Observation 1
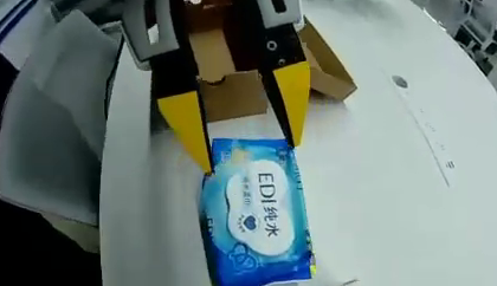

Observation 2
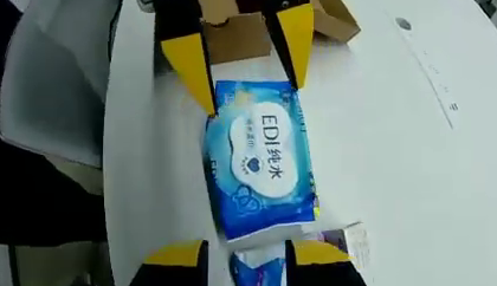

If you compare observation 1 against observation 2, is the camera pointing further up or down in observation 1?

Up.

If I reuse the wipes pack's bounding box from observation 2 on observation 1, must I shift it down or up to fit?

Down.

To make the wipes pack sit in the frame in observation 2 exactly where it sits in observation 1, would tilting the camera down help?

No.

